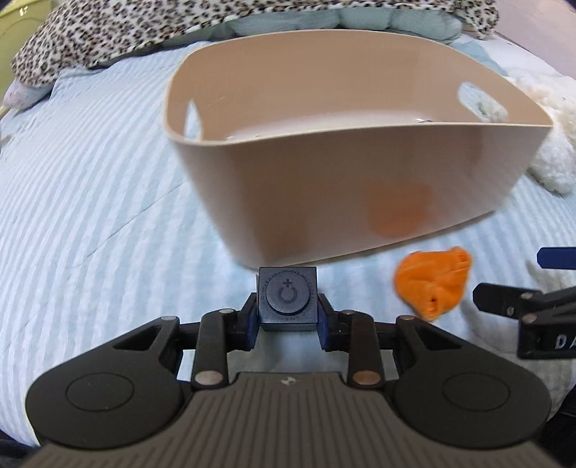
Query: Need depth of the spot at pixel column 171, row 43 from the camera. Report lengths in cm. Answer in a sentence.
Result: From the lens, the spot at pixel column 171, row 43 is about 53.0 centimetres away.
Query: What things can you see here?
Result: I can see a beige bin, a small dark cube, a crumpled orange item, some fabrics and black gripper parts.
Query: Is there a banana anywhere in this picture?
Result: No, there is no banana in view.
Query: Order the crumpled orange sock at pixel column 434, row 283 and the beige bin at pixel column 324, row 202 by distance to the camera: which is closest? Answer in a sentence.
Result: Looking at the crumpled orange sock at pixel column 434, row 283 and the beige bin at pixel column 324, row 202, what sits nearer the lens is the beige bin.
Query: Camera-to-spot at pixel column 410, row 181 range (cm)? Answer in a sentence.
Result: The depth at the spot at pixel column 410, row 181 is 12.9 centimetres.
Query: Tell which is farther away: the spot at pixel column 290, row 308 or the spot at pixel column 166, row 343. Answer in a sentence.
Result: Of the spot at pixel column 290, row 308 and the spot at pixel column 166, row 343, the one with the larger depth is the spot at pixel column 290, row 308.
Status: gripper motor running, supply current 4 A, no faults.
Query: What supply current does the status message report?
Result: 4 A
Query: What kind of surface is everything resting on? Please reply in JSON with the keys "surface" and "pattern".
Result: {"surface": "light blue fabric", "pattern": "striped"}
